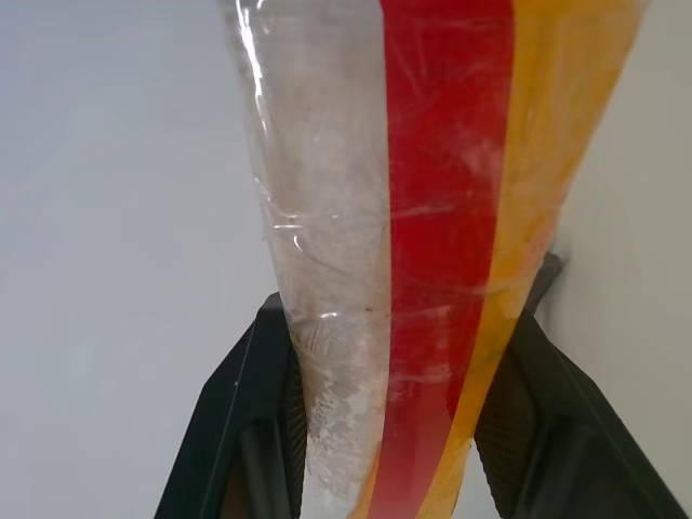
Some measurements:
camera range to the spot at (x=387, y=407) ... 70 mm
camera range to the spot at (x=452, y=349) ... 63 mm
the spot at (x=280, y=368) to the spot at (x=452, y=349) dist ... 26 mm
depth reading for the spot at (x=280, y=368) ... 65 mm
